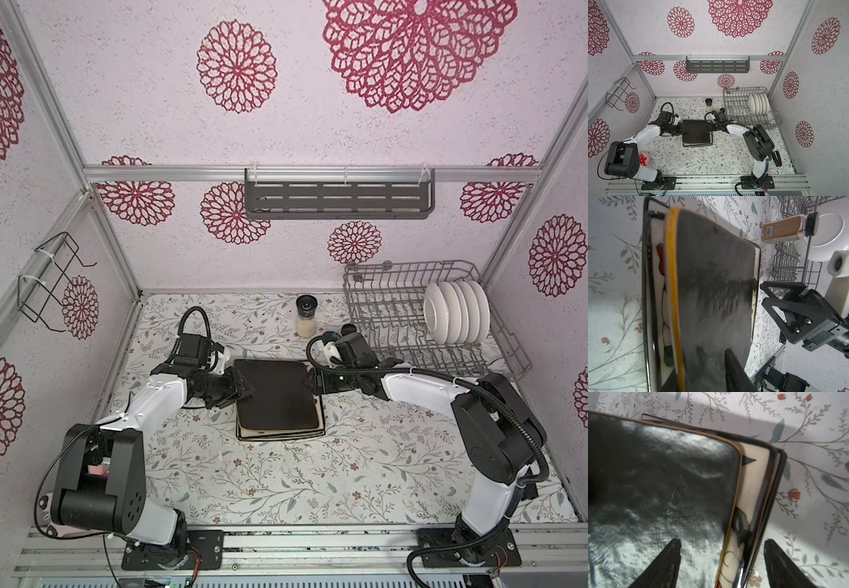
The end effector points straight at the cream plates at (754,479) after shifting 3 centimeters right and 3 centimeters up.
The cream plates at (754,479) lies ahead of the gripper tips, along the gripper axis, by 3 centimeters.
